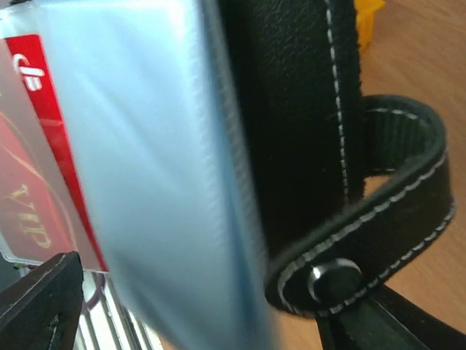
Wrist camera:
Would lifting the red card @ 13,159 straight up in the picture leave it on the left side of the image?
Yes

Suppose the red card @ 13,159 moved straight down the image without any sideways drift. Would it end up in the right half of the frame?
No

